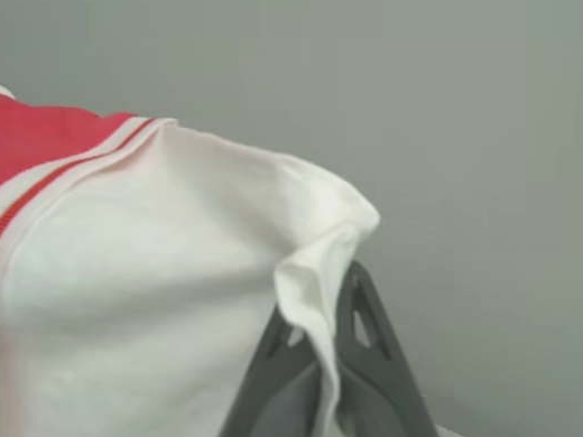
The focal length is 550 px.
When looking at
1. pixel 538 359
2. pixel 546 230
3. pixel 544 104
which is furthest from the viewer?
pixel 538 359

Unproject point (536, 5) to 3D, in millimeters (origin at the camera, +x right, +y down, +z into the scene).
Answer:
(167, -146, 369)

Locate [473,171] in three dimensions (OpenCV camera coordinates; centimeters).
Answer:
(15.2, -3.9, 45.6)

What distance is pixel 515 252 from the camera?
48.1cm

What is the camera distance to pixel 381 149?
1.569ft

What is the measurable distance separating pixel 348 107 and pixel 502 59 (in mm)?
130

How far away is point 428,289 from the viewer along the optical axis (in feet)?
1.78

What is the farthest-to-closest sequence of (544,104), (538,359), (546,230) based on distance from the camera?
(538,359) > (546,230) > (544,104)

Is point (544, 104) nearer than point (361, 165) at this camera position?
Yes

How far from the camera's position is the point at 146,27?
508 millimetres

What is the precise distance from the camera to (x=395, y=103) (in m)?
0.45

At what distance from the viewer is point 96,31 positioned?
0.53 m

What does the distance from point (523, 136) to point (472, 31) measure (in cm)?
9.0

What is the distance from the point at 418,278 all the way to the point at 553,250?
128mm

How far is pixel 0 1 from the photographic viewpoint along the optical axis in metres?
0.56

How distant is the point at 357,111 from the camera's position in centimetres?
46.9

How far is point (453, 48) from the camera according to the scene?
1.338 feet

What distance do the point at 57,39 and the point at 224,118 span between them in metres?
0.19

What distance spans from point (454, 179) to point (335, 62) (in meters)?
0.14

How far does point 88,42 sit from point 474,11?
14.43 inches

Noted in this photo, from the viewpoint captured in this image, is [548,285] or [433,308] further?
[433,308]

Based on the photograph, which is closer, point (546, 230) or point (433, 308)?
point (546, 230)

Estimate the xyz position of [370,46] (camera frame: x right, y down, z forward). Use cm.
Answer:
(6.2, -13.5, 43.3)
